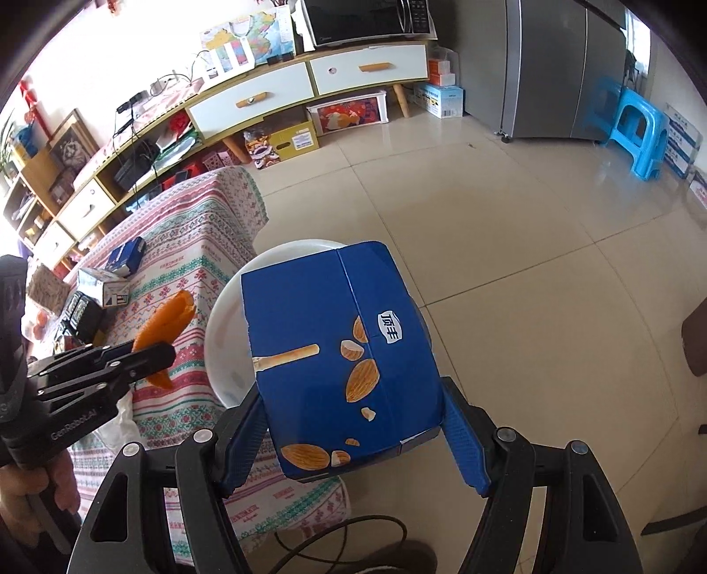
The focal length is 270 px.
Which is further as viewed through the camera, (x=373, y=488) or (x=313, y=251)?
(x=373, y=488)

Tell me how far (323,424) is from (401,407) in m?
0.03

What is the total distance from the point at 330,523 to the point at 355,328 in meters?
0.31

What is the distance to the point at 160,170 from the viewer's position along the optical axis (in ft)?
2.58

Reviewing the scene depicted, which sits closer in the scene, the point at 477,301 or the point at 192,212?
the point at 192,212

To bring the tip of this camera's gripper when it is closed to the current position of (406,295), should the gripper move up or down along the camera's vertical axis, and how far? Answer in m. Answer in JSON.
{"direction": "up", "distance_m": 0.043}

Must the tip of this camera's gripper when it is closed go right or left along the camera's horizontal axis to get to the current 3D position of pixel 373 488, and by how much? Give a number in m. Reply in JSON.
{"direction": "right", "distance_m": 0.030}

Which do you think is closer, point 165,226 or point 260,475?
point 260,475

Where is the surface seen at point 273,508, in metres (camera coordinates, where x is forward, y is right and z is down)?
(0.203, -0.079, 0.191)

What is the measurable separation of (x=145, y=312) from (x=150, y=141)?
1.15m

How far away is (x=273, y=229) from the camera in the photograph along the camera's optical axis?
2.450ft

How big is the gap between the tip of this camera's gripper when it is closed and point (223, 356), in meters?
0.18

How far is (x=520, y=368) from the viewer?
0.46 metres

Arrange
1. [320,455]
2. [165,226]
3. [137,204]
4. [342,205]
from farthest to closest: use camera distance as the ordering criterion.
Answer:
[137,204] > [342,205] > [165,226] > [320,455]

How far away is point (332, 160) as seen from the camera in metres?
0.88

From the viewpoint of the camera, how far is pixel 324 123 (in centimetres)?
95.2

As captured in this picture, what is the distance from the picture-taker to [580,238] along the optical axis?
565 millimetres

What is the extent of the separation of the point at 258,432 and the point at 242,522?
16.3cm

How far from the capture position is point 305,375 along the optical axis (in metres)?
0.10

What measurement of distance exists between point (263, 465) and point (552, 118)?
4.564 feet

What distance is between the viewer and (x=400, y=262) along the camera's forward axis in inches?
24.26

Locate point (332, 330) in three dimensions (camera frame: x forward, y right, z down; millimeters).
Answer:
(107, -9, 8)

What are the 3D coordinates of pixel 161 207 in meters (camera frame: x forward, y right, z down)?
(0.373, -0.349, -0.186)

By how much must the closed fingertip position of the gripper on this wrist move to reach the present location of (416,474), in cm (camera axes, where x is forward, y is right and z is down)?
(27.3, 10.4, 24.8)

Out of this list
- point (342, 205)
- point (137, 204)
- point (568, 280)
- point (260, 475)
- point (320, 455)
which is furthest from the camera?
point (137, 204)

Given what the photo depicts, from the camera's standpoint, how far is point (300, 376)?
10.1 cm

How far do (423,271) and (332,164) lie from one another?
21.97 inches
